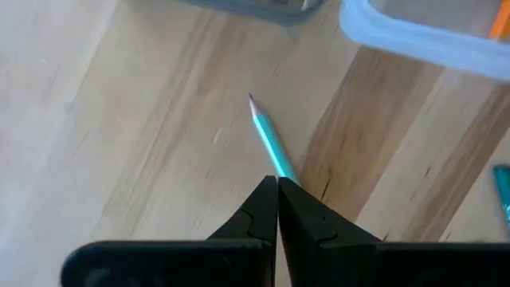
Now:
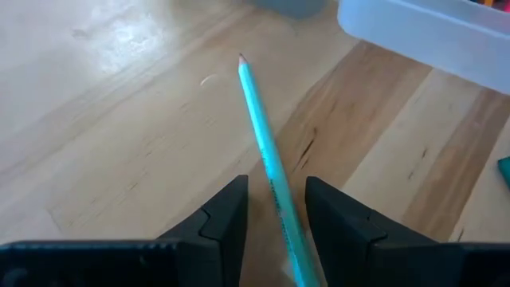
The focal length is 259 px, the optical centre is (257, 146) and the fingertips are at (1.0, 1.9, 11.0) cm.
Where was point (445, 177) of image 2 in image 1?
[442, 191]
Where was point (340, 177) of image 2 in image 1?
[353, 211]
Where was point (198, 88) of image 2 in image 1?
[214, 148]
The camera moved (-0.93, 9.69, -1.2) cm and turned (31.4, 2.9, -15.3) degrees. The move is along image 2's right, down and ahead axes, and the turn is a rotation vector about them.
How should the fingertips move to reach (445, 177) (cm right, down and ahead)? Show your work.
Same point in image 1: (442, 191)
Lens distortion: small
With the camera's turn undone = (442, 191) rotated by (-31.4, -2.9, 15.3) degrees = (441, 437)
Disparity in y = 437 - 177 = 260 px
Pixels from centre = 437 - 146 = 291 px
Depth = (focal length * move down - pixels from centre * move ahead) / disparity = (259 * 9.69 - 291 * (-1.2)) / 260 = (2509.71 - (-349.2)) / 260 = 2858.91 / 260 = 11.0 cm
Right of the camera = (x - centre x) * depth / focal length = (445 - 257) * 11.0 / 259 = 8.0 cm
Down from the camera = (y - centre y) * depth / focal length = (177 - 146) * 11.0 / 259 = 1.3 cm
Offset = (right, down, depth) - fingertips = (8.0, 1.3, 11.0) - (1.0, 1.9, 11.0) = (7.0, -0.6, 0.0) cm
Between the fingers? no
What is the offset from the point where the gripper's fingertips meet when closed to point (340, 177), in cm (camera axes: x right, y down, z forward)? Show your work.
Same point in image 1: (353, 211)
Lens distortion: small
With the camera's turn undone = (353, 211) rotated by (-31.4, -2.9, 15.3) degrees = (322, 440)
Disparity in y = 440 - 177 = 263 px
Pixels from centre = 440 - 146 = 294 px
Depth = (focal length * move down - pixels from centre * move ahead) / disparity = (259 * 9.69 - 294 * (-1.2)) / 263 = (2509.71 - (-352.8)) / 263 = 2862.51 / 263 = 10.9 cm
Right of the camera = (x - centre x) * depth / focal length = (340 - 257) * 10.9 / 259 = 3.5 cm
Down from the camera = (y - centre y) * depth / focal length = (177 - 146) * 10.9 / 259 = 1.3 cm
Offset = (right, down, depth) - fingertips = (3.5, 1.3, 10.9) - (1.0, 1.9, 11.0) = (2.5, -0.6, -0.1) cm
Between the fingers? maybe
